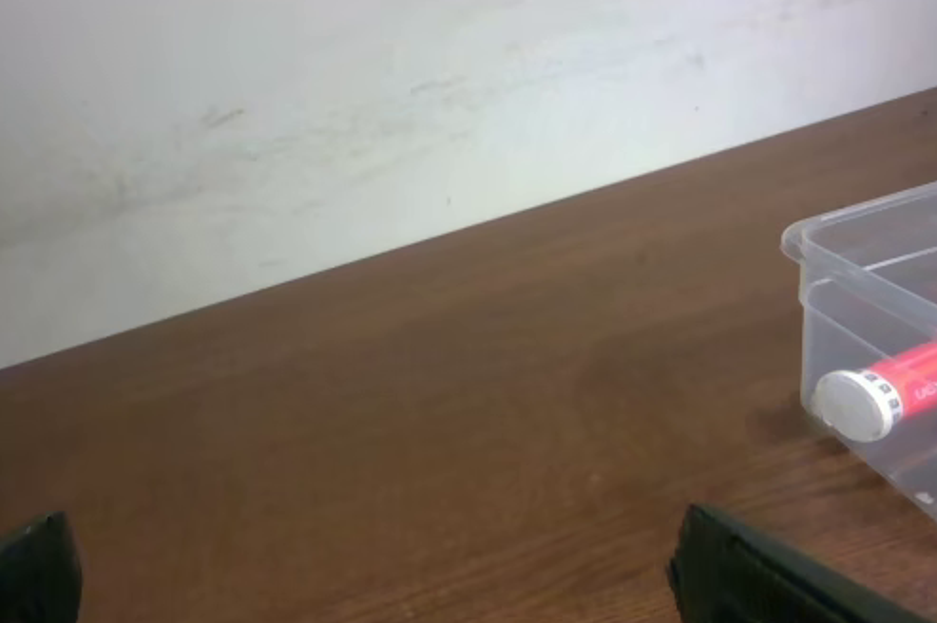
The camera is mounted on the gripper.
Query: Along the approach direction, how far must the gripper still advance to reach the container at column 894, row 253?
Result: 20.3 centimeters forward.
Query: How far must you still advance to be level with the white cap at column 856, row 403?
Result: Still 16.4 centimeters.
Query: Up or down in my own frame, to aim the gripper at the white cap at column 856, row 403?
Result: For pointing at the white cap at column 856, row 403, the required vertical shift in the tool frame is down.
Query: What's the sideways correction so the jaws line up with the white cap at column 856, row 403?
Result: Maybe 21.6 centimeters right.
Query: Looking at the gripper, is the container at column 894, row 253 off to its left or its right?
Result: Right, no doubt.
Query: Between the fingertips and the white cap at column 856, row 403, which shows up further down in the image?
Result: In the image, the fingertips appear further down.
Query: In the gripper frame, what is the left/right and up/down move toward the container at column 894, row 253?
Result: It's 24.2 centimeters right and 2.6 centimeters down in the gripper's frame.
